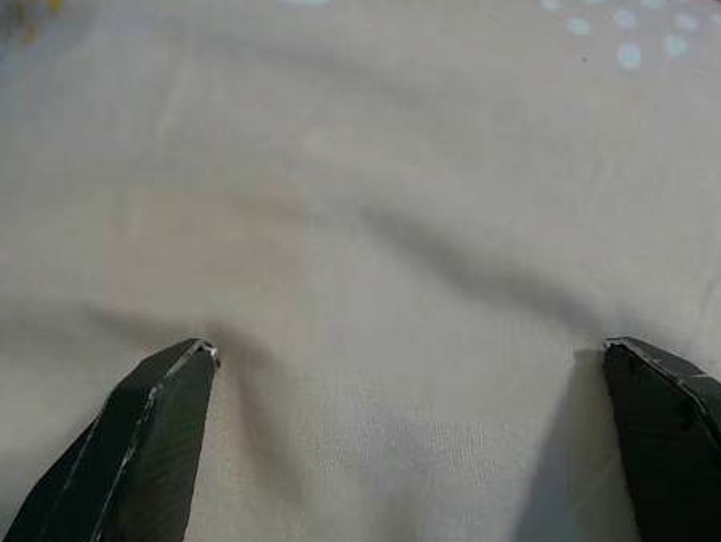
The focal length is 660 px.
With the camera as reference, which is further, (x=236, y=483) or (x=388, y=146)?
(x=388, y=146)

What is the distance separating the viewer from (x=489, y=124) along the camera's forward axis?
13.8cm

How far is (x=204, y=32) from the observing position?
16.0 centimetres

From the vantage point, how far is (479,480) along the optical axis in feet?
0.319

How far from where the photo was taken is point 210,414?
10.6cm

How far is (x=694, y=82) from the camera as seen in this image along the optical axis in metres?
0.147

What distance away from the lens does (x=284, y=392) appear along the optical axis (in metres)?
0.106

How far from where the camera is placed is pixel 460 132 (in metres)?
0.136

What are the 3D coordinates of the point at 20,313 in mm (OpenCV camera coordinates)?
(-61, 8, 117)

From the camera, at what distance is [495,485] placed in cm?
9.7

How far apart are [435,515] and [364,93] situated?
9.0 cm

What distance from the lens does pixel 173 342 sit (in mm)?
112

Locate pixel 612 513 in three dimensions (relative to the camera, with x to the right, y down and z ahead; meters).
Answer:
(0.038, 0.037, 0.098)

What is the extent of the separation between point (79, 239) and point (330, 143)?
53 mm

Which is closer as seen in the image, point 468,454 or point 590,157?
point 468,454

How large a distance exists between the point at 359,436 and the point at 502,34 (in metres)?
0.102

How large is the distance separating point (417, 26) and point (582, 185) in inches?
2.27

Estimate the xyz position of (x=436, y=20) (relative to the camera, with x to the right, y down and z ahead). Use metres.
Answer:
(0.018, -0.059, 0.157)

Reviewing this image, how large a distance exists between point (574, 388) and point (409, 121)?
0.213ft

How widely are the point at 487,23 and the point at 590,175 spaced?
50 millimetres

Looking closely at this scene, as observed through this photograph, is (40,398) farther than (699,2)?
No
